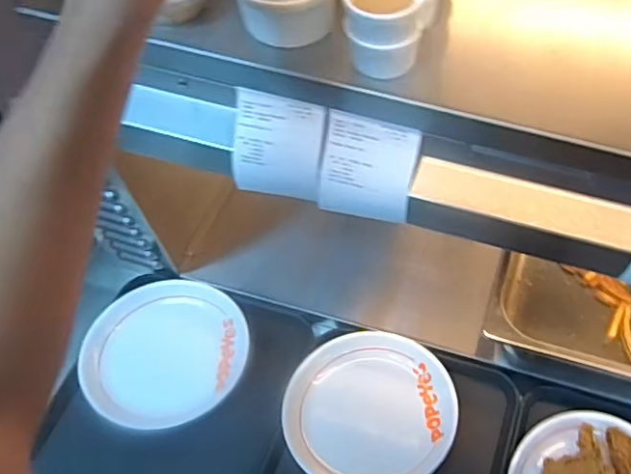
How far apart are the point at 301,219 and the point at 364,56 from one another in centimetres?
43.5

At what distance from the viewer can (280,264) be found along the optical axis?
2.909 ft

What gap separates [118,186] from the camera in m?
0.773

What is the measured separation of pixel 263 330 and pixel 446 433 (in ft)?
0.988

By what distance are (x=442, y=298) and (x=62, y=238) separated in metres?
0.621

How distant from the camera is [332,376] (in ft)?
2.453

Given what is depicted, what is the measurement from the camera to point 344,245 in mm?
877

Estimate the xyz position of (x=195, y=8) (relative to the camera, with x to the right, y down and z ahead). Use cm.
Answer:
(-9.1, -18.2, 53.9)

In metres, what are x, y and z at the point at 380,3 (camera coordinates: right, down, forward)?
(0.052, -0.167, 0.458)

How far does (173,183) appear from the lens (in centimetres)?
84.6

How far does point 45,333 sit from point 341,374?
464 millimetres

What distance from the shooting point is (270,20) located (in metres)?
0.512

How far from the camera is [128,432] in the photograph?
2.524ft

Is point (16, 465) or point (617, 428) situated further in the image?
point (617, 428)

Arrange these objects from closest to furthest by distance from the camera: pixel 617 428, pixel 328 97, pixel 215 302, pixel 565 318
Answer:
pixel 328 97 < pixel 617 428 < pixel 565 318 < pixel 215 302

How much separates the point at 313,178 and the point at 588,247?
24.2 cm

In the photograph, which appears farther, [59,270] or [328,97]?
[328,97]

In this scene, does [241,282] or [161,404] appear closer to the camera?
[161,404]

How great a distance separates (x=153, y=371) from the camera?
0.815 meters

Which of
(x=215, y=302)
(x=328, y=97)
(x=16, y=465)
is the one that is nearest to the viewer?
(x=16, y=465)

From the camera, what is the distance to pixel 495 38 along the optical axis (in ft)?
1.722

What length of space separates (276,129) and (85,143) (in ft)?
0.697

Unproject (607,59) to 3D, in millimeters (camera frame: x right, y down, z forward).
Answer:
(246, -147, 484)
